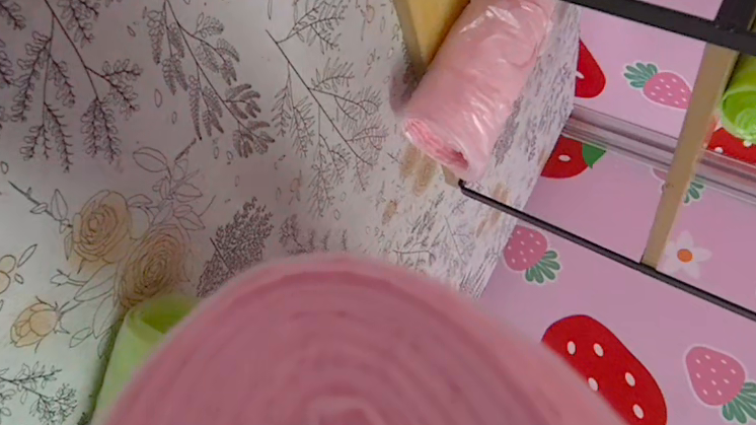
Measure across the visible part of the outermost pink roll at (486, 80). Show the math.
True size: about 5.7 cm
Edges: (435, 57), (519, 95)
Size in the image = sqrt((519 - 435)^2 + (95 - 57)^2) = 92 px
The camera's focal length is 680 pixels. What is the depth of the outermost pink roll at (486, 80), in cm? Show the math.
Distance = focal length * true size / size in the image = 680 * 5.7 / 92 = 42.1 cm
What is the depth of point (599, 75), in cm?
87.5
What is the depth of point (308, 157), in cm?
36.2
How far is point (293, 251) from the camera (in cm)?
38.3
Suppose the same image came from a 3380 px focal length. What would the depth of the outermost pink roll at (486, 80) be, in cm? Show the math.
Distance = focal length * true size / size in the image = 3380 * 5.7 / 92 = 209.4 cm
